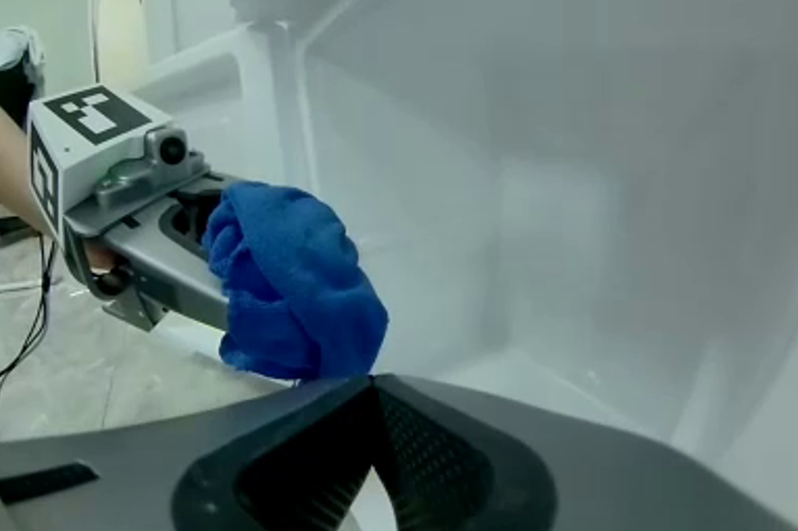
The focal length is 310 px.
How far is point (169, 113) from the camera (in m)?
0.297
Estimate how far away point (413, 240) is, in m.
0.265
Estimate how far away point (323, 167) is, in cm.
22.3
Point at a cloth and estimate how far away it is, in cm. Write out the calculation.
Position in the image: (298, 280)
Endpoints: (222, 290), (360, 269)
Apparent size = √((360 − 222)² + (290 − 269)²) = 140 px
Real size ≈ 6.3 cm
Distance from the camera = focal length × real size / apparent size = 310 × 6.3 / 140 = 13.9 cm
